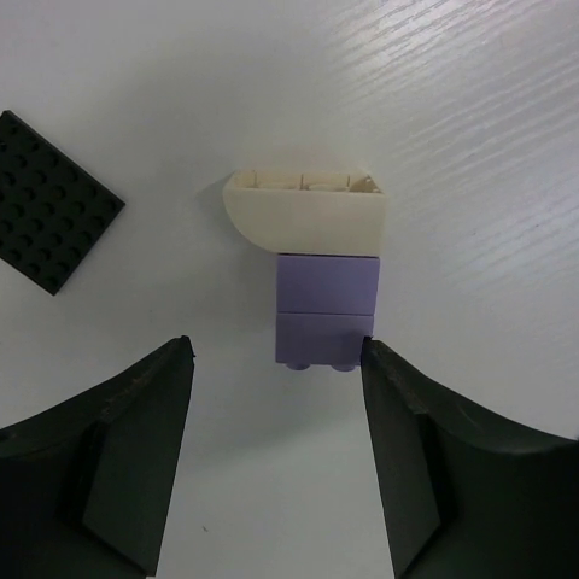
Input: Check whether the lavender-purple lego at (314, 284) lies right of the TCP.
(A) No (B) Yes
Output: B
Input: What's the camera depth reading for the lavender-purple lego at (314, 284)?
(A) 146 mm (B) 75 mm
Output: A
